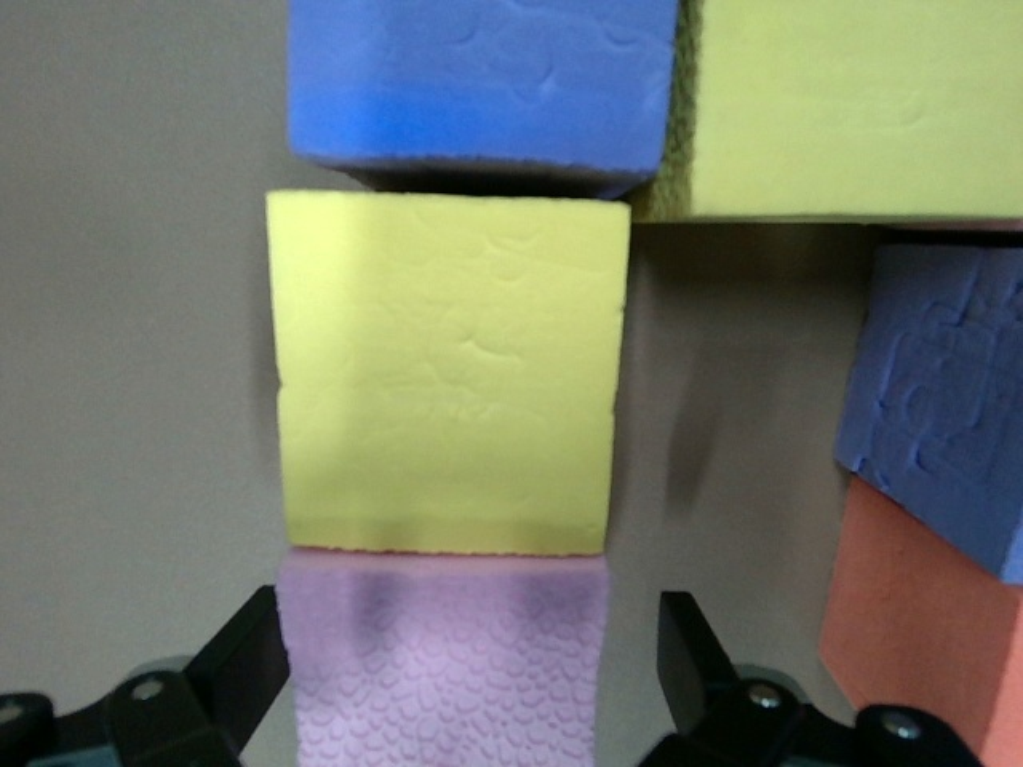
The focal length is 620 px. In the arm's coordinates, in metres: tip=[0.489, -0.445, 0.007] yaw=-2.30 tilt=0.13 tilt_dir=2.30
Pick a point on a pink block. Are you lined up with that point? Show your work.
Pink block: at (432, 659)
Spot straight below the gripper: (481, 594)
Gap right in the picture: about -0.003 m
Gap up in the picture: about 0.026 m, after correcting for the viewing angle (in raw pixels, the point is below the landing spot)
Picture right, in the arm's axes = (cos(yaw), sin(yaw)) = (cos(-2.30), sin(-2.30)) = (-0.666, -0.746)
Picture up, in the arm's axes = (-sin(yaw), cos(yaw)) = (0.746, -0.666)
Move = gap right * picture right + gap up * picture up = -0.003 * (-0.666, -0.746) + 0.026 * (0.746, -0.666) = (0.021, -0.015) m
New position = tip + move = (0.489, -0.445) + (0.021, -0.015) = (0.510, -0.460) m
Length of the move = sqrt(0.021^2 + (-0.015)^2) = 0.026 m
Lined up (within 0.02 m)? 0.026 >= 0.02, so no
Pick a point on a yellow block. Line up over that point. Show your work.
Yellow block: at (449, 326)
Spot straight below the gripper: (481, 594)
Gap right in the picture: about 0.002 m
Gap up in the picture: about 0.085 m
Picture right, in the arm's axes = (cos(yaw), sin(yaw)) = (cos(-2.30), sin(-2.30)) = (-0.666, -0.746)
Picture up, in the arm's axes = (-sin(yaw), cos(yaw)) = (0.746, -0.666)
Move = gap right * picture right + gap up * picture up = 0.002 * (-0.666, -0.746) + 0.085 * (0.746, -0.666) = (0.062, -0.058) m
New position = tip + move = (0.489, -0.445) + (0.062, -0.058) = (0.551, -0.503) m
Length of the move = sqrt(0.062^2 + (-0.058)^2) = 0.085 m
Lined up before moving (within 0.02 m)? 0.085 >= 0.02, so no
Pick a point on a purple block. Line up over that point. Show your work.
Purple block: at (932, 422)
Spot straight below the gripper: (481, 594)
Gap right in the picture: about 0.101 m
Gap up in the picture: about 0.059 m
Picture right, in the arm's axes = (cos(yaw), sin(yaw)) = (cos(-2.30), sin(-2.30)) = (-0.666, -0.746)
Picture up, in the arm's axes = (-sin(yaw), cos(yaw)) = (0.746, -0.666)
Move = gap right * picture right + gap up * picture up = 0.101 * (-0.666, -0.746) + 0.059 * (0.746, -0.666) = (-0.023, -0.115) m
New position = tip + move = (0.489, -0.445) + (-0.023, -0.115) = (0.466, -0.560) m
Length of the move = sqrt((-0.023)^2 + (-0.115)^2) = 0.117 m
Lined up before moving (within 0.02 m)? 0.117 >= 0.02, so no
